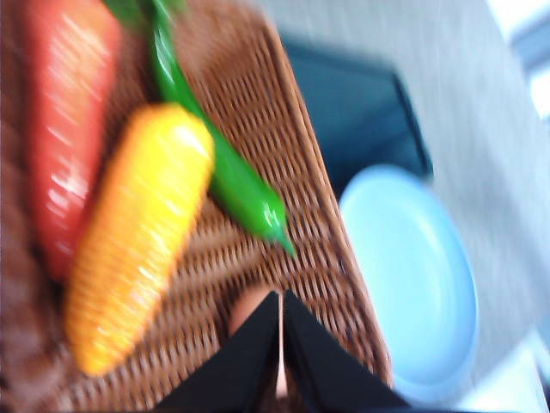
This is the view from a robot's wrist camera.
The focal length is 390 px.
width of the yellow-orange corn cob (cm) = 4.3
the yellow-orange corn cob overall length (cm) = 13.6
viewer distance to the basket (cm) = 28.8
